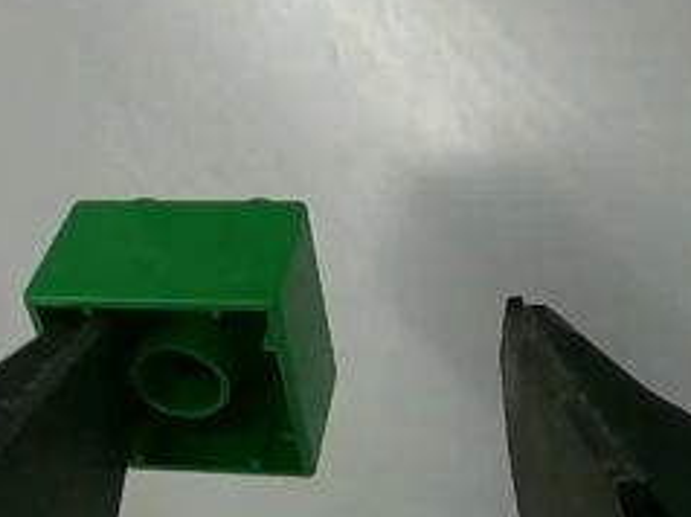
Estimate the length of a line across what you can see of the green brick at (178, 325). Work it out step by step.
Actual span ≈ 3.6 cm
Endpoints: (178, 201), (178, 469)
Span in pixels = 469 − 201 = 268 px
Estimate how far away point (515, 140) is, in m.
0.253
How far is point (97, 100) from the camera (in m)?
0.277
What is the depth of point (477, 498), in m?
0.261
